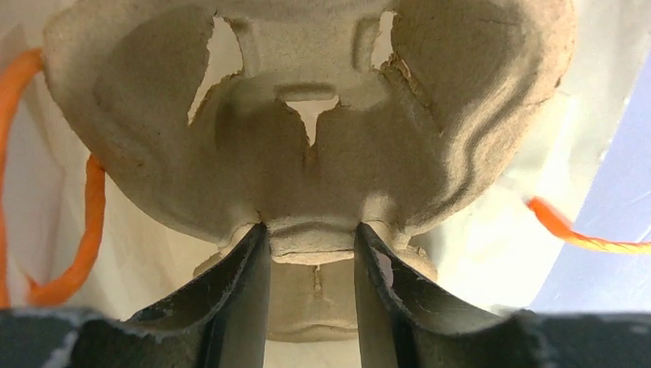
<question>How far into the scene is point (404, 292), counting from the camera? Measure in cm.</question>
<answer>Looks like 9 centimeters.</answer>
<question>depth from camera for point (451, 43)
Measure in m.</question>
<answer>About 0.11 meters from the camera.</answer>
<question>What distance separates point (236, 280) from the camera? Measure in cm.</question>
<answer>Looks like 9 centimeters.</answer>
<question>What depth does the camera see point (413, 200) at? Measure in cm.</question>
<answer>Looks like 14 centimeters.</answer>
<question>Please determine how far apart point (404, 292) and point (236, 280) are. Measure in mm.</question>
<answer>The distance is about 37 millimeters.</answer>
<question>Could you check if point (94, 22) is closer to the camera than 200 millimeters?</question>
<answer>Yes.</answer>
